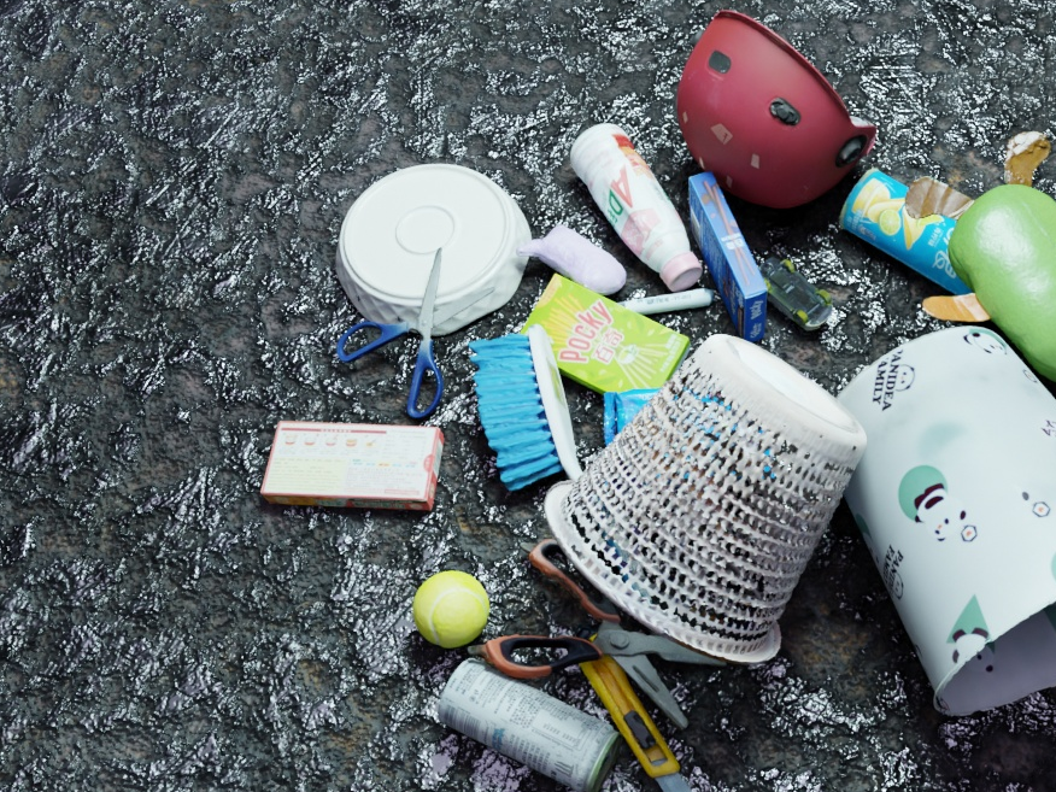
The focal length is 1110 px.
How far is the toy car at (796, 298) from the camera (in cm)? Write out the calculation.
Edge pixels: (760, 264), (827, 322)
Actual size across the line of sight: about 8.9 cm
Apparent size = sqrt((827 - 760)^2 + (322 - 264)^2) = 89 px
Distance from the camera = focal length * actual size / apparent size = 1110 * 8.9 / 89 = 111.0 cm
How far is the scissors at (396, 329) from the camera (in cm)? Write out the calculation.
Edge pixels: (437, 250), (437, 407)
Actual size across the line of sight: about 15.4 cm
Apparent size = 407 - 250 = 157 px
Distance from the camera = focal length * actual size / apparent size = 1110 * 15.4 / 157 = 108.9 cm
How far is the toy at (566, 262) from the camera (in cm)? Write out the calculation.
Edge pixels: (529, 241), (623, 286)
Actual size across the line of sight: about 10.7 cm
Apparent size = sqrt((623 - 529)^2 + (286 - 241)^2) = 104 px
Distance from the camera = focal length * actual size / apparent size = 1110 * 10.7 / 104 = 114.2 cm
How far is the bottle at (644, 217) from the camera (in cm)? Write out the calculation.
Edge pixels: (585, 130), (690, 288)
Actual size across the line of sight: about 19.7 cm
Apparent size = sqrt((690 - 585)^2 + (288 - 130)^2) = 190 px
Distance from the camera = focal length * actual size / apparent size = 1110 * 19.7 / 190 = 115.1 cm
